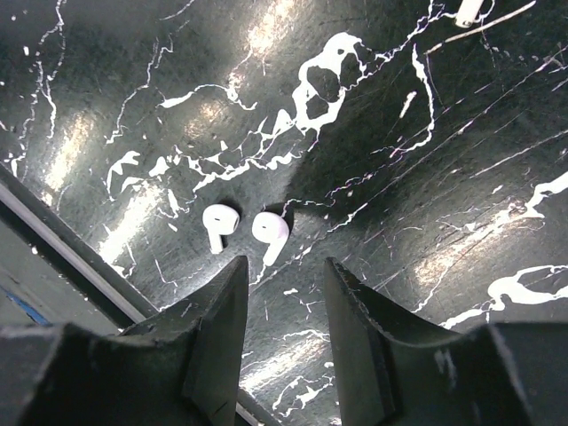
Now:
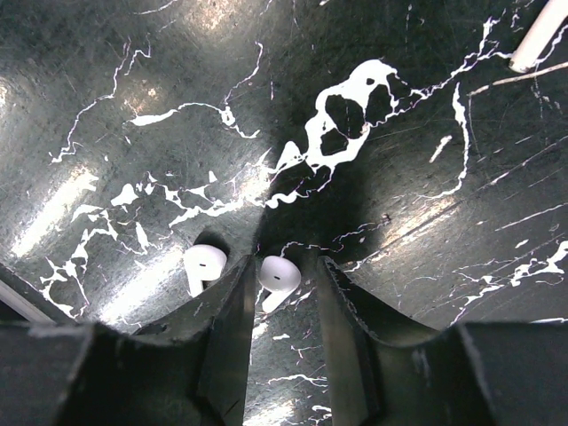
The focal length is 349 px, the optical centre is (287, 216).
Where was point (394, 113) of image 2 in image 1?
[364, 76]
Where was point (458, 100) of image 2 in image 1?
[417, 59]
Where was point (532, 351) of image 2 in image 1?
on the gripper
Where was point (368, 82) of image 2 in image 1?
[339, 52]
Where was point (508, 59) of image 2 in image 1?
[455, 18]
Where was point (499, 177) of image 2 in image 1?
[465, 126]
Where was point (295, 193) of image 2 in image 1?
[289, 155]
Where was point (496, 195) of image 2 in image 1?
[465, 143]
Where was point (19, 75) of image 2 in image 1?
[84, 77]
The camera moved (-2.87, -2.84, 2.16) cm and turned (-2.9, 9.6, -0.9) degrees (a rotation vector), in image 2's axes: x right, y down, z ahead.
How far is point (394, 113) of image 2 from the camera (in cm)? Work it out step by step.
In image 1: (364, 76)
Lens distortion: small
With the camera's turn undone = (364, 76) rotated by (2.9, -9.6, 0.9) degrees = (308, 59)
Shift in x = 308 - 394 = -86 px
Pixels from centre = 308 - 287 = 21 px
Depth = (focal length × move right - pixels from centre × move ahead) / shift = (349 × (-2.87) - 21 × 2.16) / (-86) = (-1001.63 - 45.36) / (-86) = -1046.99 / (-86) = 12.2 cm
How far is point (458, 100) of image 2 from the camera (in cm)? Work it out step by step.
In image 1: (417, 59)
Lens distortion: small
With the camera's turn undone = (417, 59) rotated by (2.9, -9.6, 0.9) degrees = (358, 47)
Shift in x = 358 - 458 = -100 px
Pixels from centre = 358 - 287 = 71 px
Depth = (focal length × move right - pixels from centre × move ahead) / shift = (349 × (-2.87) - 71 × 2.16) / (-100) = (-1001.63 - 153.36) / (-100) = -1154.99 / (-100) = 11.5 cm
